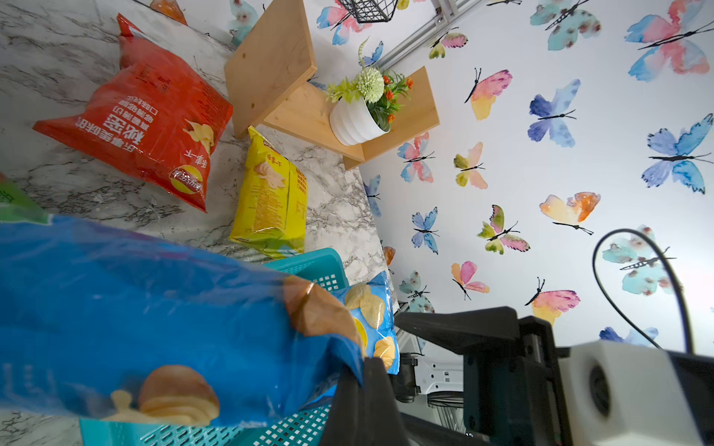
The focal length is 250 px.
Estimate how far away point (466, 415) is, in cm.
17.2
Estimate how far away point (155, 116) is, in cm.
31.2
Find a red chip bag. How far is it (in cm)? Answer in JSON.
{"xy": [154, 118], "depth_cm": 31.0}
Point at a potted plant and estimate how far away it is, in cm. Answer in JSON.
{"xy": [363, 115], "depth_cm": 56.4}
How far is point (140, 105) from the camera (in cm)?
30.0
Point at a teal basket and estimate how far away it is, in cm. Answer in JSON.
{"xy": [318, 267], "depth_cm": 46.9}
